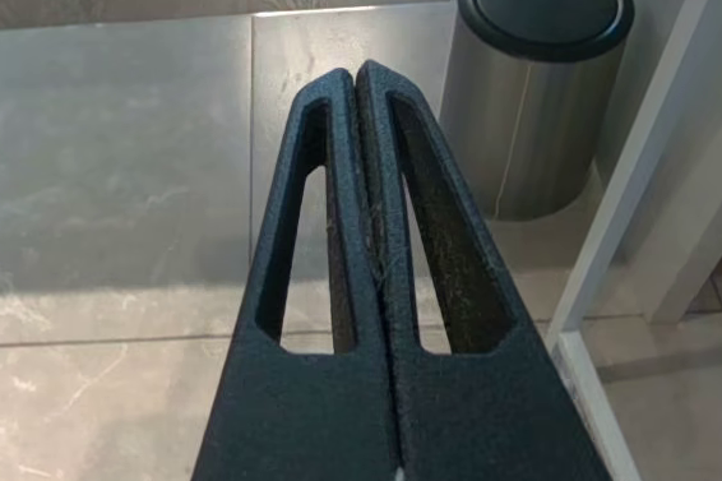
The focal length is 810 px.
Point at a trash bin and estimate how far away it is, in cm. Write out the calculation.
Pixel: (545, 4)
Endpoints: (447, 72), (607, 96)
Span in the image = √((607 − 447)² + (96 − 72)²) = 162 px
True span ≈ 19.5 cm
Distance from the camera = focal length × true span ÷ span in the image = 810 × 19.5 ÷ 162 = 97.5 cm
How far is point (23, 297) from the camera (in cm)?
108.4
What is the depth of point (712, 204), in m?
0.834
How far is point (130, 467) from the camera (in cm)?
93.2
